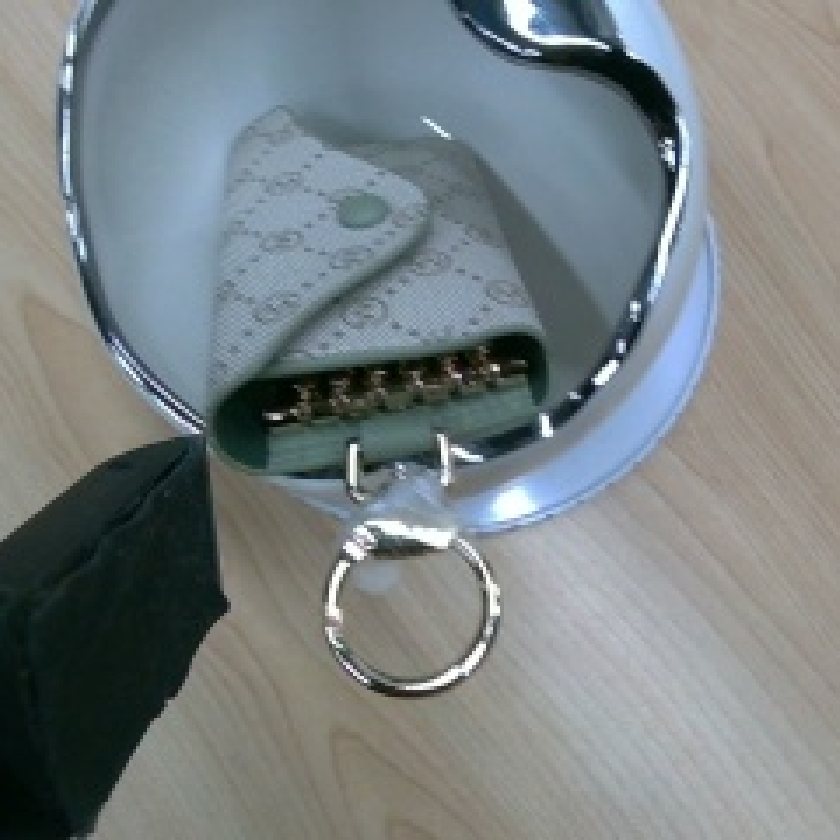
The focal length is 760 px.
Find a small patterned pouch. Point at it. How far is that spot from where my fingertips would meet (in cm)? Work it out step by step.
Where the fingertips would meet: at (544, 478), depth ≈ 11.2 cm
Small patterned pouch: at (376, 320), depth ≈ 13.8 cm
Forward = object depth − fingertip depth = 13.8 − 11.2 = 2.6 cm
Right of the fingertips ≈ -2.8 cm
Down from the fingertips ≈ -2.7 cm
Straight-line distance = √(forward² + right² + down²) = √(2.6² + (-2.8)² + (-2.7)²) = 4.7 cm
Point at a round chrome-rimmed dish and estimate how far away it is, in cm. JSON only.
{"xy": [421, 47], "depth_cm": 19.2}
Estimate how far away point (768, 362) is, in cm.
24.5
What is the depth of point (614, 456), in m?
0.218
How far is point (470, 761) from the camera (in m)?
0.210
